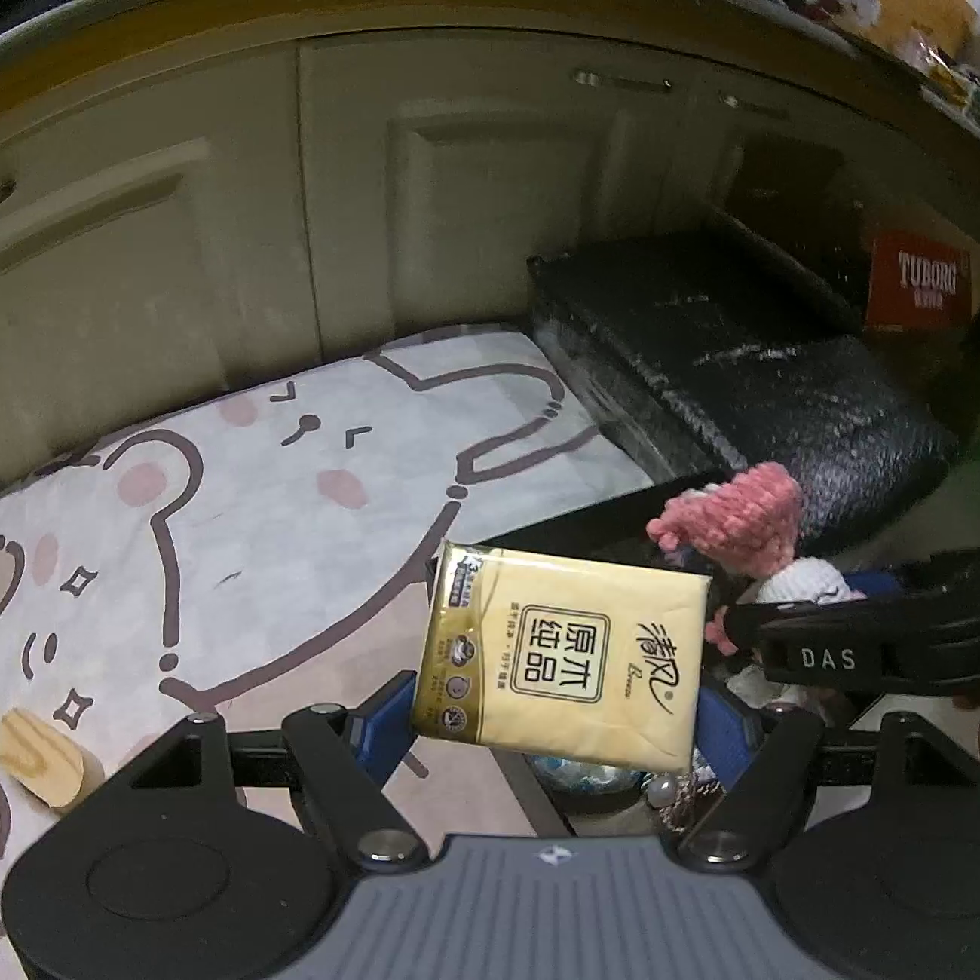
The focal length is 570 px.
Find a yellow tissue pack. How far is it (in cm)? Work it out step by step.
Pixel: (569, 658)
Edges: (425, 640), (698, 676)
Size in pixels = sqrt((698 - 425)**2 + (676 - 640)**2) = 275 px
Actual size ~ 6.8 cm
Depth = focal length * actual size / size in pixels = 570 * 6.8 / 275 = 14.1 cm
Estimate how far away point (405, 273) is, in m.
0.436
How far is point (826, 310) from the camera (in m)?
0.445
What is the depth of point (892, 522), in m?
0.360
